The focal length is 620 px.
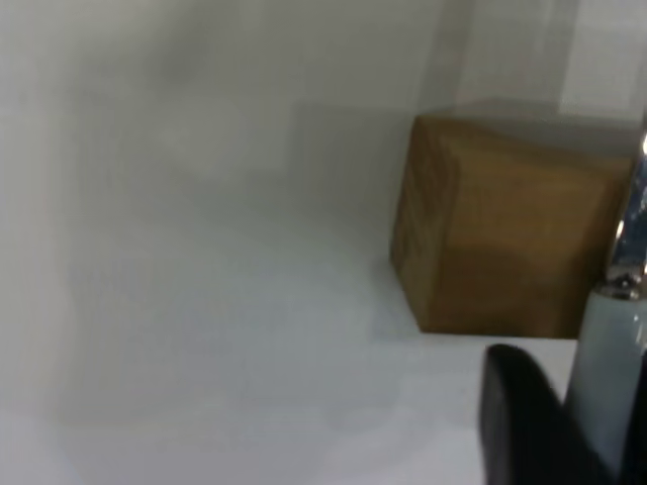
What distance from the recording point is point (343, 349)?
0.167 metres

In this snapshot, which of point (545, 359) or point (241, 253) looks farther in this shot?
point (545, 359)

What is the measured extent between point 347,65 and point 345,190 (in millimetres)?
29

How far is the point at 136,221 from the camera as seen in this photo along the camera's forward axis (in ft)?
0.480

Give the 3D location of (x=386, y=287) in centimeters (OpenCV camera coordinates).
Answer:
(1.5, 1.0, 16.1)

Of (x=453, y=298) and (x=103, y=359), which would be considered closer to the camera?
(x=453, y=298)

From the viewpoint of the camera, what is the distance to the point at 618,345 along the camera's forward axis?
110 millimetres

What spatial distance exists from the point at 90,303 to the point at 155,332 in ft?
0.057

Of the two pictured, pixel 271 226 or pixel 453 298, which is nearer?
pixel 453 298

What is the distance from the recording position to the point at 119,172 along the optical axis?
0.463 feet

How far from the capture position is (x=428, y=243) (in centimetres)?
12.3

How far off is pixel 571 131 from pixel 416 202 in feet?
0.147

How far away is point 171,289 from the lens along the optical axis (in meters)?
0.155

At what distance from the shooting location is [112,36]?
0.425 ft

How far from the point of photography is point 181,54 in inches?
5.20

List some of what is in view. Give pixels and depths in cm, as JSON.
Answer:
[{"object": "spoon handle", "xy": [608, 369], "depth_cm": 11.2}]

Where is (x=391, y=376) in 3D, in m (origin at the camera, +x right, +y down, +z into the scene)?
(0.017, 0.035, 0.173)

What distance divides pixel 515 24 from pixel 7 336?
0.141 metres
